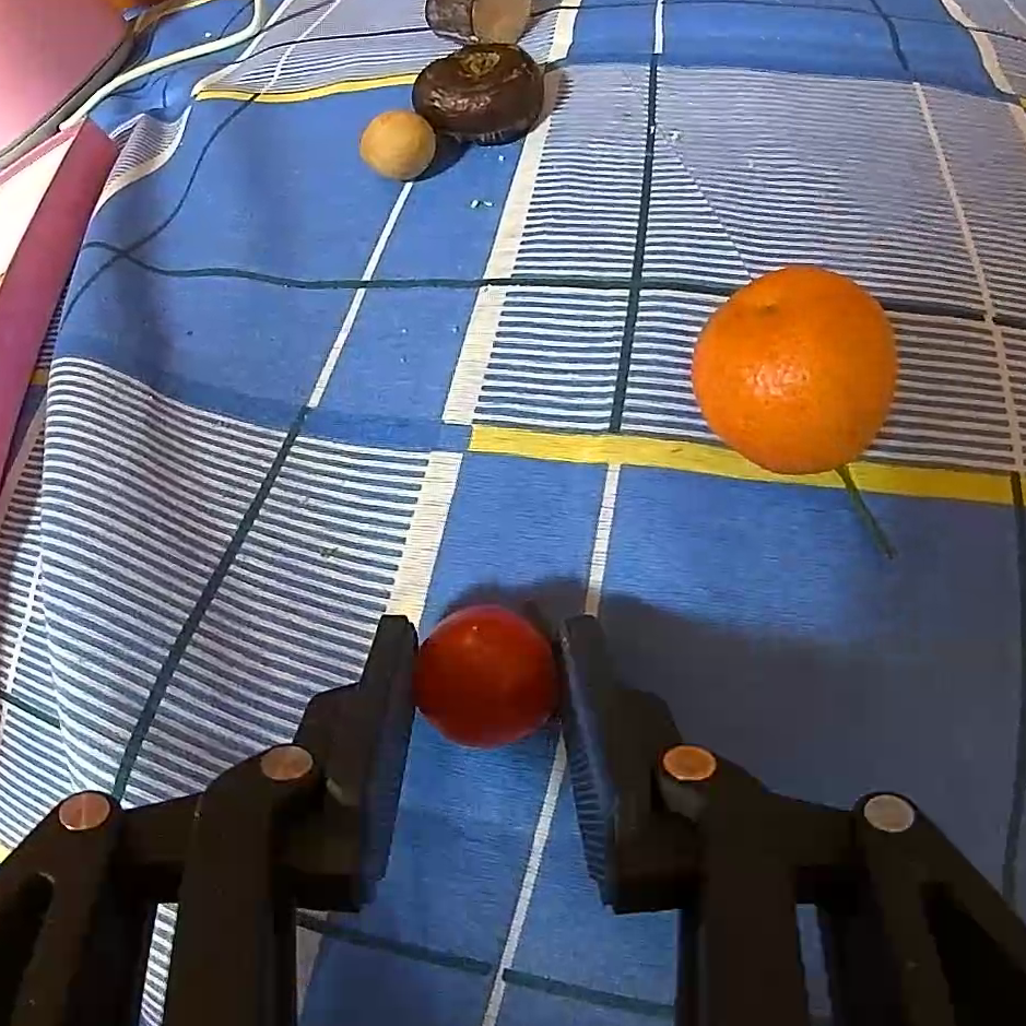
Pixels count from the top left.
**Question:** If a reach ended at the large orange seen at (x=793, y=361) instead of the pink kettle, which way must the arm go to fix it, left or right? Return JSON.
**Answer:** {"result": "left"}

**Question:** If your eyes travel down the frame, which of the small red fruit seen at (x=484, y=667) or the pink kettle is the final one they meet? Return JSON.
**Answer:** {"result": "the small red fruit"}

**Question:** Would the camera flash's light be stronger by the time it reached the large orange seen at (x=793, y=361) than at the dark fruit seen at (x=478, y=94)? Return JSON.
**Answer:** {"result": "yes"}

**Question:** A mislabeled point sits on the large orange seen at (x=793, y=361) although it was supposed to mark the small red fruit seen at (x=484, y=667). Is the mistake an offset to the left or right? Return JSON.
**Answer:** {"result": "right"}

**Question:** If this camera image were flipped horizontally once, which side of the small red fruit seen at (x=484, y=667) would the pink kettle be on: left or right? Return JSON.
**Answer:** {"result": "right"}

